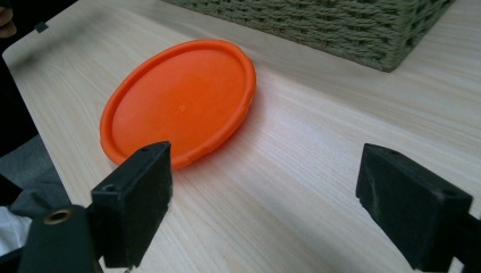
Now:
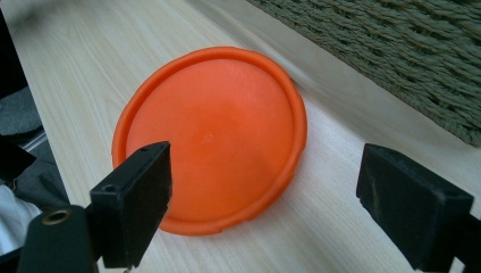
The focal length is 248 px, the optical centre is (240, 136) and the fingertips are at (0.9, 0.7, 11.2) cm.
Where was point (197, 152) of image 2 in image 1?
[173, 120]
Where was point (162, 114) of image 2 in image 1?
[143, 99]
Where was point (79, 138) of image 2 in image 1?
[71, 134]
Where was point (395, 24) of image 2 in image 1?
out of view
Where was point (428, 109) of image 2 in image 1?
[348, 52]
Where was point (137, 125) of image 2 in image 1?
[121, 112]
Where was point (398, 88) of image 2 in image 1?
[325, 43]
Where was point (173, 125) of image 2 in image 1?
[152, 106]
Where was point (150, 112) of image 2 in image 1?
[132, 98]
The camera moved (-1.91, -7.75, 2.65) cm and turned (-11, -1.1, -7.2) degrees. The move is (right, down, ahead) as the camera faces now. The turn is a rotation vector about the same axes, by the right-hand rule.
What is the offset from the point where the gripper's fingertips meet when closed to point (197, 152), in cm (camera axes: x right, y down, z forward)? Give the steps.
In image 1: (173, 120)
Lens distortion: small
Corrected for the turn = (173, 120) rotated by (11, 1.1, 7.2) degrees = (182, 63)
Shift in y = 63 − 152 = -89 px
Pixels from centre = 63 − 136 = -73 px
Depth = (focal length × move down − pixels from centre × move ahead) ÷ shift = (248 × (-7.75) − (-73) × 2.65) ÷ (-89) = (-1922 − (-193.45)) ÷ (-89) = -1728.55 ÷ (-89) = 19.4 cm
Right of the camera = (x − centre x) × depth ÷ focal length = (197 − 240) × 19.4 ÷ 248 = -3.4 cm
Down from the camera = (y − centre y) × depth ÷ focal length = (152 − 136) × 19.4 ÷ 248 = 1.3 cm
From the fingertips = (right, down, depth) − fingertips = (-3.4, 1.3, 19.4) − (0.9, 0.7, 11.2) = (-4.3, 0.6, 8.2) cm
Between the fingers? no
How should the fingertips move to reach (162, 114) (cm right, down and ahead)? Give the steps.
In image 1: (143, 99)
Lens distortion: small
Corrected for the turn = (143, 99) rotated by (11, 1.1, 7.2) degrees = (152, 36)
Shift in y = 36 − 114 = -78 px
Pixels from centre = 36 − 136 = -100 px
Depth = (focal length × move down − pixels from centre × move ahead) ÷ shift = (248 × (-7.75) − (-100) × 2.65) ÷ (-78) = (-1922 − (-265)) ÷ (-78) = -1657 ÷ (-78) = 21.2 cm
Right of the camera = (x − centre x) × depth ÷ focal length = (162 − 240) × 21.2 ÷ 248 = -6.7 cm
Down from the camera = (y − centre y) × depth ÷ focal length = (114 − 136) × 21.2 ÷ 248 = -1.9 cm
From the fingertips = (right, down, depth) − fingertips = (-6.7, -1.9, 21.2) − (0.9, 0.7, 11.2) = (-7.6, -2.6, 10.0) cm
Between the fingers? no
